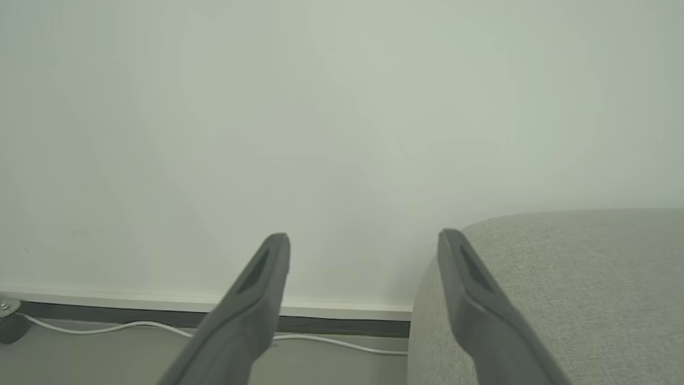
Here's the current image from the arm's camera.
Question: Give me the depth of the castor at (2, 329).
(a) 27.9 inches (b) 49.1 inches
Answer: a

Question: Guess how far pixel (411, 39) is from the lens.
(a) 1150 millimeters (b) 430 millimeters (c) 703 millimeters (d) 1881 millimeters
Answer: b

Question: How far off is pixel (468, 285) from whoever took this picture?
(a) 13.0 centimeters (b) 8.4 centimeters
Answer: b

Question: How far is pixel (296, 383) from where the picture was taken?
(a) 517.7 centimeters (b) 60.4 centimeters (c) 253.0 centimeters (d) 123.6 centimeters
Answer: b

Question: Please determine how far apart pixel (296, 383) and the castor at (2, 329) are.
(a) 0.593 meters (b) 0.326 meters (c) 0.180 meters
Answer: a

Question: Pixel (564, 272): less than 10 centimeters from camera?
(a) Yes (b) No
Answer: b

